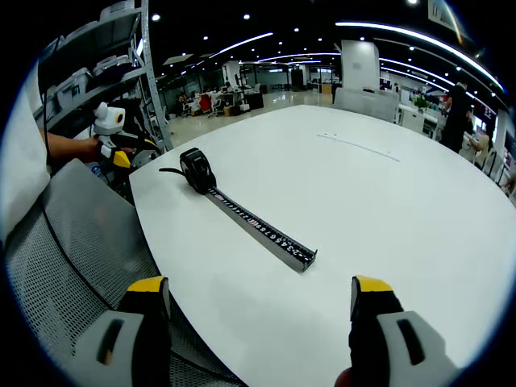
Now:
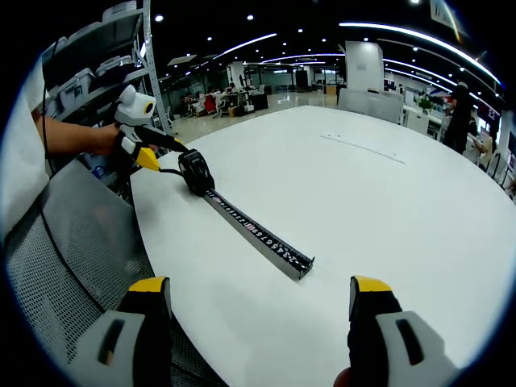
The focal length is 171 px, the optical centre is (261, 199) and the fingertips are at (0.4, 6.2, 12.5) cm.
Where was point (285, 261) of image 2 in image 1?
[289, 254]
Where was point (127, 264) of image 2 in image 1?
[130, 262]
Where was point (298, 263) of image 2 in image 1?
[301, 256]
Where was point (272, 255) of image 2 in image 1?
[277, 248]
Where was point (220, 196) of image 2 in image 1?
[222, 193]
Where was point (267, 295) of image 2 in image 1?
[268, 290]
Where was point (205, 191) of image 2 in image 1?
[207, 189]
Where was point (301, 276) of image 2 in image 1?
[304, 268]
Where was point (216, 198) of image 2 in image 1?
[218, 196]
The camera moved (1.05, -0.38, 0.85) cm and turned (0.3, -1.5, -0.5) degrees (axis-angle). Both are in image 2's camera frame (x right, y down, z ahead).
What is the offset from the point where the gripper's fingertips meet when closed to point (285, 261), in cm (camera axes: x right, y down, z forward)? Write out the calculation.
In image 1: (289, 254)
Lens distortion: small
With the camera's turn undone = (289, 254) rotated by (-0.3, 1.5, 0.5) degrees = (293, 256)
Disparity in x = 293 − 285 = 8 px, too small to triangulate
Depth by eye ≈ 18.8 cm
Right of the camera ≈ 2.8 cm
Down from the camera ≈ 7.2 cm
From the fingertips = (right, down, depth) − fingertips = (2.8, 7.2, 18.8) − (0.4, 6.2, 12.5) = (2.4, 1.0, 6.3) cm
Would the fingertips close on that exact spot? no
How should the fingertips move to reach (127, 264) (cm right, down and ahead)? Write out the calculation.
In image 1: (130, 262)
Lens distortion: too large to triangulate
Depth by eye ≈ 19.5 cm
Right of the camera ≈ -21.3 cm
Down from the camera ≈ 10.4 cm
From the fingertips = (right, down, depth) − fingertips = (-21.3, 10.4, 19.5) − (0.4, 6.2, 12.5) = (-21.7, 4.2, 7.0) cm
Would the fingertips close on that exact spot? no
